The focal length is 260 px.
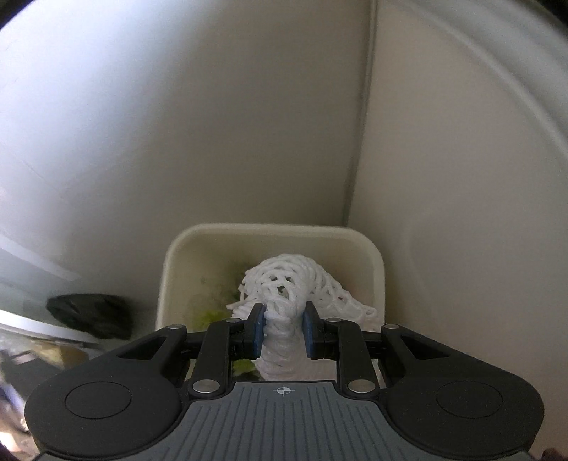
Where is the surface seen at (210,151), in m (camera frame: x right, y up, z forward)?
(-0.106, 0.138, 0.346)

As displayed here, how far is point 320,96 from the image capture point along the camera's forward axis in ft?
0.933

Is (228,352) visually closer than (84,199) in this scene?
Yes

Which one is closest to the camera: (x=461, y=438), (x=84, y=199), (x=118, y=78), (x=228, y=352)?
(x=461, y=438)

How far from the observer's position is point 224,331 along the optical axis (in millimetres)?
87

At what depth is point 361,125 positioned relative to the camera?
1.009ft

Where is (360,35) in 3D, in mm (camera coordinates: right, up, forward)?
(80, 230, 208)

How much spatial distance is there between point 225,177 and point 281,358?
12.30 inches

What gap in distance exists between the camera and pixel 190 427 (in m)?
0.043

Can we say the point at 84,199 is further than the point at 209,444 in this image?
Yes

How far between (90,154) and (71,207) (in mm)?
129

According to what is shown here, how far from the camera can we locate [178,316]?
0.281m

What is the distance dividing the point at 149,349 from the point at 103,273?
61.2 centimetres

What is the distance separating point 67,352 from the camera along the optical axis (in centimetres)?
54.0

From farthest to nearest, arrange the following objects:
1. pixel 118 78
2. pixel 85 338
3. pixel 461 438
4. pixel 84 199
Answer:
pixel 85 338, pixel 84 199, pixel 118 78, pixel 461 438

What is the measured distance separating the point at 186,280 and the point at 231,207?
17.1 centimetres

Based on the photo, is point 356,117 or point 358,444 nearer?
point 358,444

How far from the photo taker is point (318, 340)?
0.094 meters

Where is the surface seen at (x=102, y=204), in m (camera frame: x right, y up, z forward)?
(-0.317, 0.077, 0.376)

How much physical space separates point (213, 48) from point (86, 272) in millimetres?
576

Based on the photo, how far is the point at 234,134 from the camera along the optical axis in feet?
1.085

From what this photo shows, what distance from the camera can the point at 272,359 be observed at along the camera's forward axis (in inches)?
5.36
